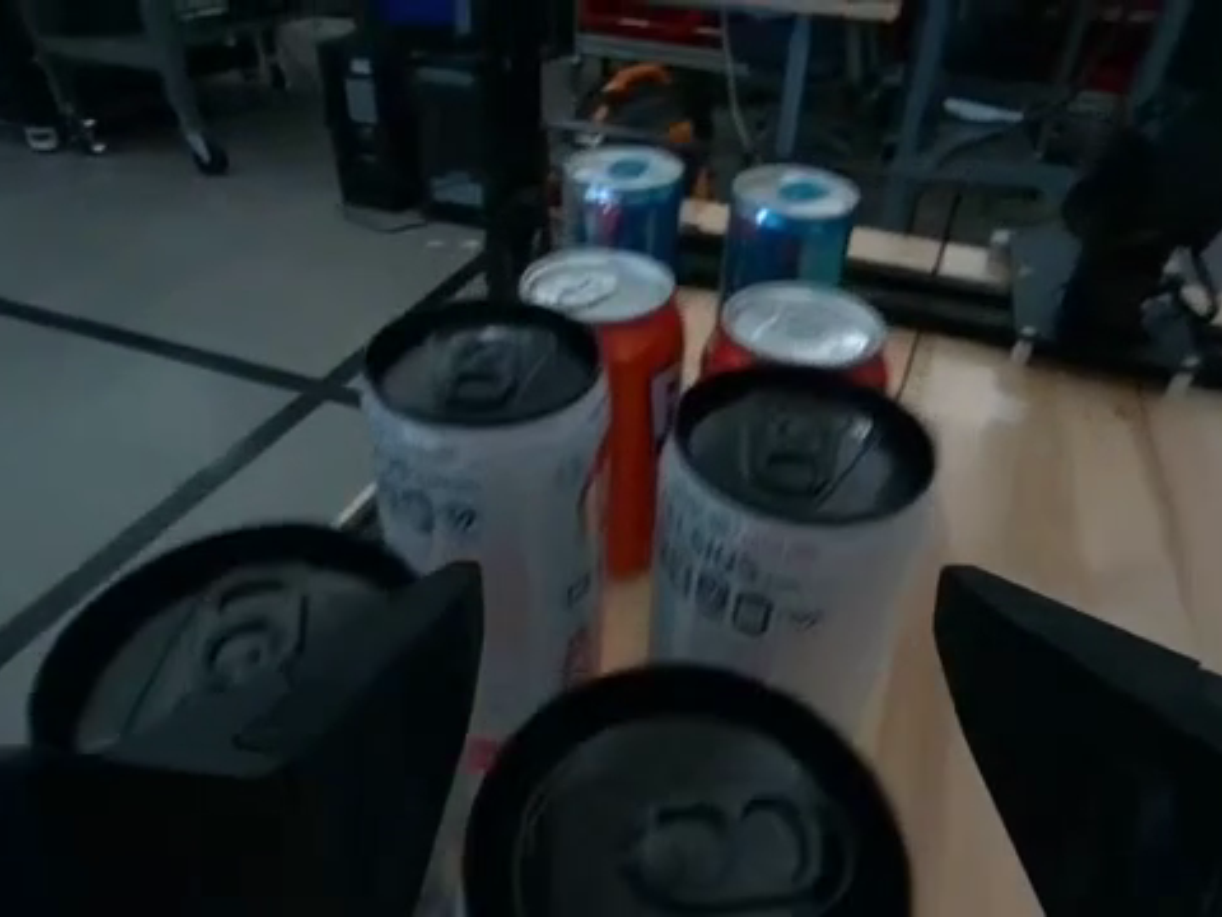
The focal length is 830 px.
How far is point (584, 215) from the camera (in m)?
0.351
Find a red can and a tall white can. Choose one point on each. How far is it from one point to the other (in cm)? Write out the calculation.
Red can: at (793, 322), depth ≈ 27.4 cm
Tall white can: at (487, 396), depth ≈ 17.5 cm
Offset in the image plane ≈ 8.8 cm
Depth offset = 27.4 − 17.5 = 9.9 cm
Distance = √(offset in the image plane² + depth offset²) = √(8.8² + 9.9²) = 13.2 cm
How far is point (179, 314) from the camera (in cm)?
231.6
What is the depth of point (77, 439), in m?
1.851
